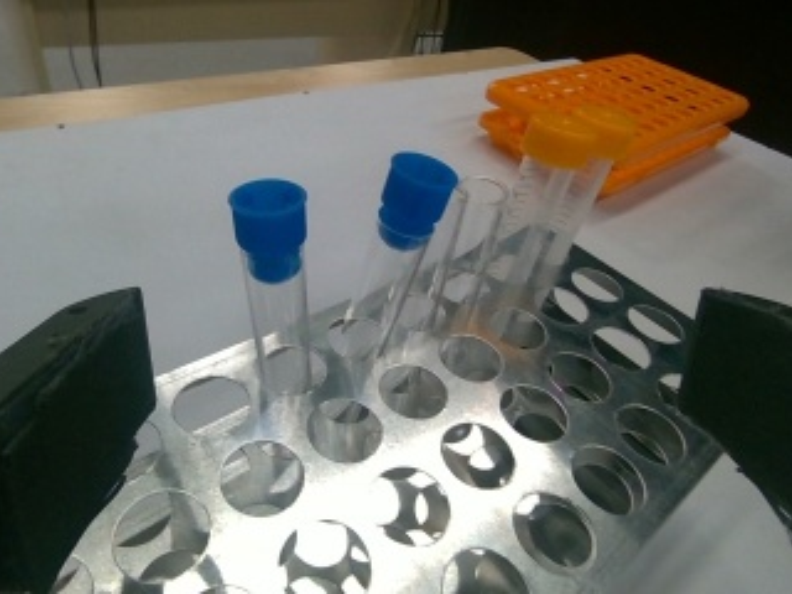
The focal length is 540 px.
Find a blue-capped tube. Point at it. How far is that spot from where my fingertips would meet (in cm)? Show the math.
Where the fingertips would meet: pixel (407, 327), depth ≈ 11.2 cm
Blue-capped tube: pixel (266, 201), depth ≈ 11.3 cm
Ahead = object depth − fingertip depth = 11.3 − 11.2 = 0.1 cm
Right of the fingertips ≈ -3.0 cm
Down from the fingertips ≈ -2.6 cm
Straight-line distance = √(ahead² + right² + down²) = √(0.1² + (-3.0)² + (-2.6)²) = 4.0 cm
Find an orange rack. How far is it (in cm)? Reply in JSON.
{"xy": [681, 107], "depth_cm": 44.4}
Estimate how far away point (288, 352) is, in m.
0.146
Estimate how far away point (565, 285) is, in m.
0.193
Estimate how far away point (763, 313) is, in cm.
7.9
